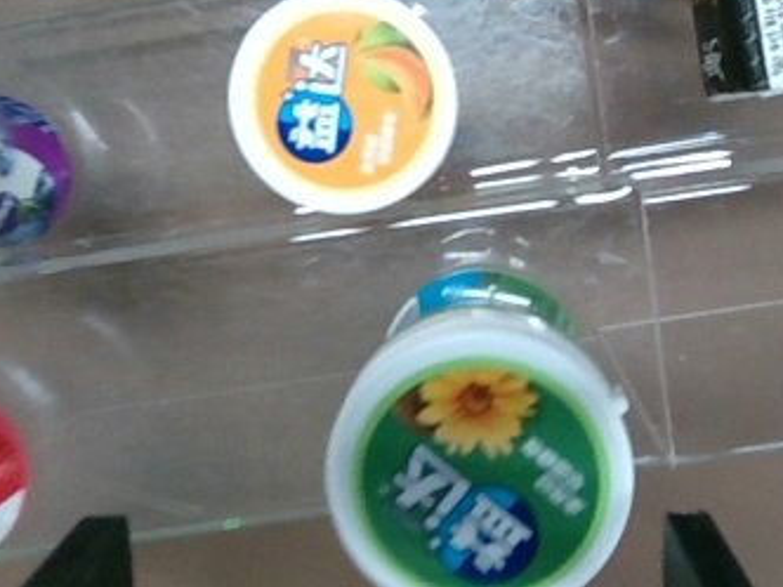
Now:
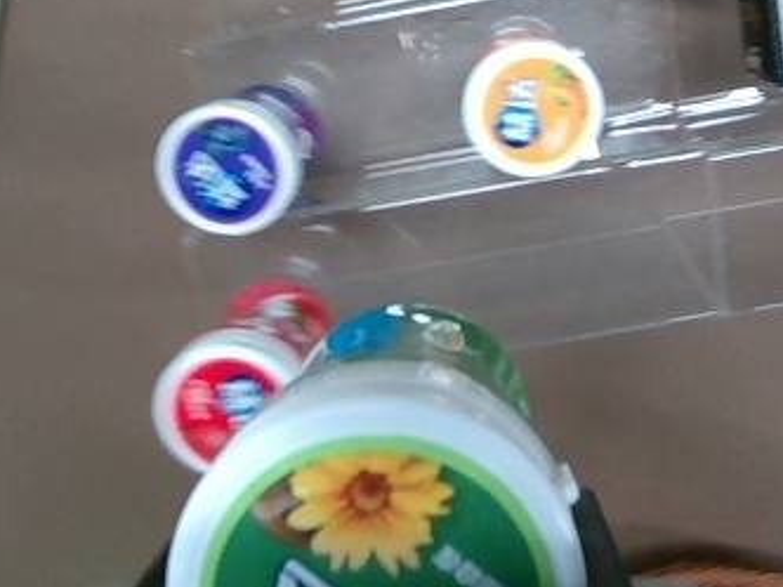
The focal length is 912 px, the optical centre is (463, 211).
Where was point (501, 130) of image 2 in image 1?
[286, 133]
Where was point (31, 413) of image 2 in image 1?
out of view
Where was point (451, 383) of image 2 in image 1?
moved
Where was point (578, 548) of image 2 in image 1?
on the gripper
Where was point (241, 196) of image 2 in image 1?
out of view
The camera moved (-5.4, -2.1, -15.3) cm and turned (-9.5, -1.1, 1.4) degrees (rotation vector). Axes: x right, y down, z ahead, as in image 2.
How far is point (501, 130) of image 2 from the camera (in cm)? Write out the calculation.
In image 1: (286, 133)
Lens distortion: small
With the camera's turn undone = (286, 133) rotated by (9.5, 1.1, -1.4) degrees = (296, -18)
Disparity in x = 296 - 501 = -205 px
Pixels from centre = 296 - 463 = -167 px
Depth = (focal length * move right - pixels from centre * move ahead) / disparity = (912 * (-5.4) - (-167) * (-15.3)) / (-205) = (-4924.8 - 2555.1) / (-205) = -7479.9 / (-205) = 36.5 cm
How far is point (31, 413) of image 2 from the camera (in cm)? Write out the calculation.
In image 1: out of view, so can't triangulate
Depth by eye ~ 58.9 cm
